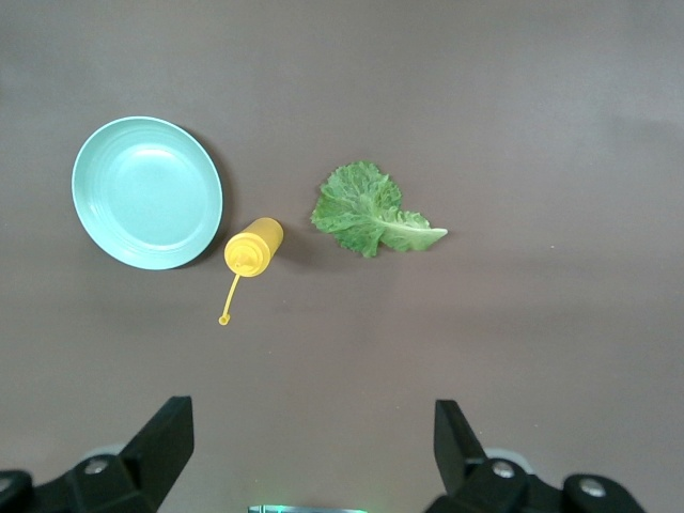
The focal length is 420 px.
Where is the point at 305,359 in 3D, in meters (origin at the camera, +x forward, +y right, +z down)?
(0.615, -0.059, 0.151)

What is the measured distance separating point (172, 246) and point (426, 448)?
19.28 inches

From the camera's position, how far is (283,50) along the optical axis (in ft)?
1.692

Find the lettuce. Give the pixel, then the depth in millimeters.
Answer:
(369, 208), 540 millimeters

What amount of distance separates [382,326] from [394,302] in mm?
40

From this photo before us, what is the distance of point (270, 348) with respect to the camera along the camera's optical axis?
61.2 cm

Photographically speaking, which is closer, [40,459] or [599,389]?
[599,389]

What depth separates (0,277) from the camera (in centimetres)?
59.4

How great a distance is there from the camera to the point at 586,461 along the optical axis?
0.648 m

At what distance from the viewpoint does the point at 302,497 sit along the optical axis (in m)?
0.673

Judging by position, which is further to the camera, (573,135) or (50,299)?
(50,299)

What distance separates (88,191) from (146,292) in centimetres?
15.6

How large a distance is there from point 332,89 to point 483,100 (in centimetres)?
19.3

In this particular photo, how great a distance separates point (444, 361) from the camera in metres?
0.611

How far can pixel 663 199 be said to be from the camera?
0.551 m

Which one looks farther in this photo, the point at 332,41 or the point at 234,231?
the point at 234,231

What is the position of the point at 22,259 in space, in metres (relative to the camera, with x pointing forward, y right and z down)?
(0.587, -0.461, 0.001)

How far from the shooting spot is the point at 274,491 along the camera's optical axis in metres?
0.671
